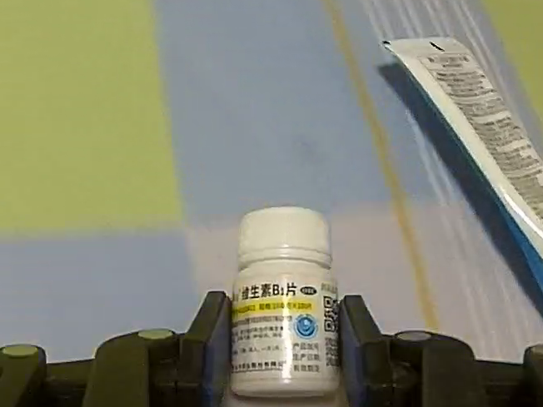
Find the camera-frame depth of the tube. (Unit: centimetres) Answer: 20 cm
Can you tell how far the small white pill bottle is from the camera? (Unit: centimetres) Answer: 14 cm
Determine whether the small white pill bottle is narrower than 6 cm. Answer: Yep
